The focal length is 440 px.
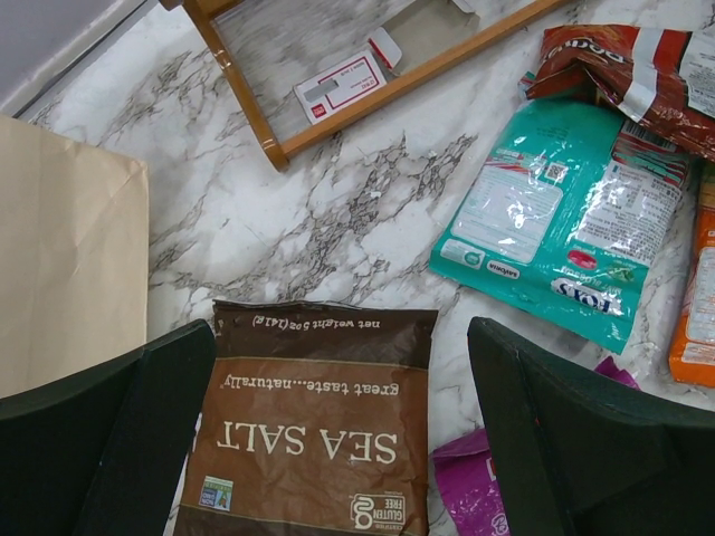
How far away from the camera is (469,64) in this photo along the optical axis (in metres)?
0.36

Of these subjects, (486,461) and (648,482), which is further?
(486,461)

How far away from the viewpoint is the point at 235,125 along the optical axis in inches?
15.09

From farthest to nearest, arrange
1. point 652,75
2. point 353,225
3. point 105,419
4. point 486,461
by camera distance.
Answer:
point 353,225, point 652,75, point 486,461, point 105,419

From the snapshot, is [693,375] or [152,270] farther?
[152,270]

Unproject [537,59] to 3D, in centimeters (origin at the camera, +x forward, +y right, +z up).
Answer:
(34.9, 14.2, 17.2)

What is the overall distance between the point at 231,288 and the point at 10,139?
16.8cm

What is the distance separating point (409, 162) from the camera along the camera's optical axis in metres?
0.35

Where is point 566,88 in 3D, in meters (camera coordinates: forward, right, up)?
(0.276, 0.131, 0.118)

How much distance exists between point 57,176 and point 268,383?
190 millimetres

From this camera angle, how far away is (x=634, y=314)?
0.27m

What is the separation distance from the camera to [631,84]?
9.96 inches

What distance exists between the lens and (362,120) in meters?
0.36

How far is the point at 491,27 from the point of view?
33.1cm

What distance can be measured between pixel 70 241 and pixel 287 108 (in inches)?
7.75

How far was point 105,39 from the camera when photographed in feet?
1.42

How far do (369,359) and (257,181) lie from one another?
0.18 meters
